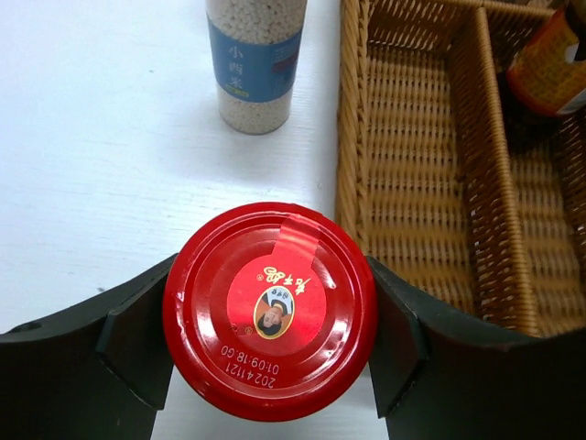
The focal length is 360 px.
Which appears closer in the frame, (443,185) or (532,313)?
(532,313)

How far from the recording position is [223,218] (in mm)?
114

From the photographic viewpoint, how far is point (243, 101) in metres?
0.25

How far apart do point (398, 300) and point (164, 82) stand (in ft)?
0.91

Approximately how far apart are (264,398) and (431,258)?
0.19 meters

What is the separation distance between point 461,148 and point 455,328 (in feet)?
0.80

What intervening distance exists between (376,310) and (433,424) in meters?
0.04

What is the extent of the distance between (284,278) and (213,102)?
227 millimetres

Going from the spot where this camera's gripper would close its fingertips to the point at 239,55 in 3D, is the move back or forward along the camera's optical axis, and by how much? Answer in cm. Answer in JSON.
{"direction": "forward", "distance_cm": 6.3}

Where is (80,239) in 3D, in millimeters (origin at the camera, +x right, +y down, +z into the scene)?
(-141, 11, 244)

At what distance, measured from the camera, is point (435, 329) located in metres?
0.07

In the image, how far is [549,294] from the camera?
251 millimetres

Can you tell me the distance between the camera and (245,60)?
0.702 feet

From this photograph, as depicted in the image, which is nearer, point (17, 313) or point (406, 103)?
point (17, 313)

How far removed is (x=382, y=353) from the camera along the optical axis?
109 mm

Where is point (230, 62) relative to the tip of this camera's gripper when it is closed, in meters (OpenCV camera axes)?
(-0.029, -0.115, 0.070)

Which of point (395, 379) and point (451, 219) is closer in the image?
point (395, 379)

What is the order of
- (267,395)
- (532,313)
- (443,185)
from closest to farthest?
1. (267,395)
2. (532,313)
3. (443,185)

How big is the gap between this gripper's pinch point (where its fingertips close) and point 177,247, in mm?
121

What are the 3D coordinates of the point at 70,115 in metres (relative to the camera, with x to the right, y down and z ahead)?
(-0.168, -0.084, 0.277)

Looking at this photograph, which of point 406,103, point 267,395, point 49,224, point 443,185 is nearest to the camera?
point 267,395

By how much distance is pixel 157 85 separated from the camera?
29.5 centimetres

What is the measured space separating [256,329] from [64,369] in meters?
0.05

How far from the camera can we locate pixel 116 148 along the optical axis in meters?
0.27

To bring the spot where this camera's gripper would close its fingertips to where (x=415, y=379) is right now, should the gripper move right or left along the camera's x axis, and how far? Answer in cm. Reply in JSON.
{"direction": "right", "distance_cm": 3.5}

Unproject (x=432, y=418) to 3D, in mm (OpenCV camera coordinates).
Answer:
(30, 40, 74)

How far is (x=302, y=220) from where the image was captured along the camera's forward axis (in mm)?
116
